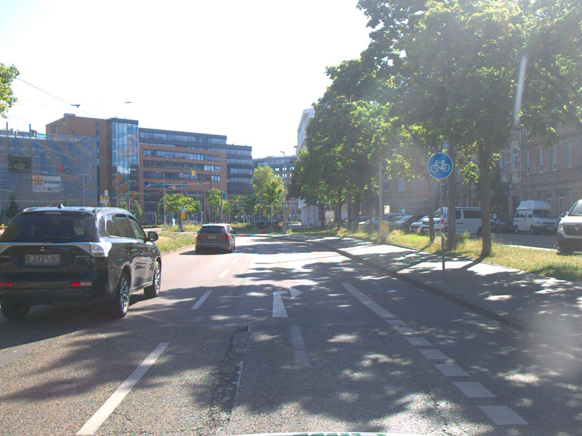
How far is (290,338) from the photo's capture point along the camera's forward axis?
7738 mm

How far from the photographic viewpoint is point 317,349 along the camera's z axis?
714 centimetres

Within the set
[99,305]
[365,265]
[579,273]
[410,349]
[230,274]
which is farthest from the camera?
[365,265]

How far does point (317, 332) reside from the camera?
27.3 feet

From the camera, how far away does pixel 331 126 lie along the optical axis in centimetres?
4423

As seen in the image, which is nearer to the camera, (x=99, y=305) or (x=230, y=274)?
(x=99, y=305)

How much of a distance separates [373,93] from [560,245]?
8302 millimetres

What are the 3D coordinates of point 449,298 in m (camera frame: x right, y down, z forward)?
(3.24, 1.57, 11.94)

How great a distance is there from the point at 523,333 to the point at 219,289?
745 cm

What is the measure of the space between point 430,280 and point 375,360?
8266 mm

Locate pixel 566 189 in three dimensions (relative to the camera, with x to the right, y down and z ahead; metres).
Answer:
(21.80, -2.17, 45.82)

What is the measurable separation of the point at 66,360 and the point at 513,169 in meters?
53.8

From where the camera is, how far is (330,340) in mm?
7666

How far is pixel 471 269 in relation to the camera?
1619 cm

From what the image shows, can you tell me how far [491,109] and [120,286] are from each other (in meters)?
13.2

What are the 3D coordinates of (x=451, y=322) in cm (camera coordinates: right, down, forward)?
(250, 155, 909)

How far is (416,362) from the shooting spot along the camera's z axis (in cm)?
650

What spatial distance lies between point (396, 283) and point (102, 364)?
9825 mm

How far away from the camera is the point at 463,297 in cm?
1141

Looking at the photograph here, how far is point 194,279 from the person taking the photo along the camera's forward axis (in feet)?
52.9

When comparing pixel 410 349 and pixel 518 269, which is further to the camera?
pixel 518 269

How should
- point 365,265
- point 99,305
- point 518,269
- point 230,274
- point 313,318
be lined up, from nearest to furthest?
point 99,305 → point 313,318 → point 518,269 → point 230,274 → point 365,265
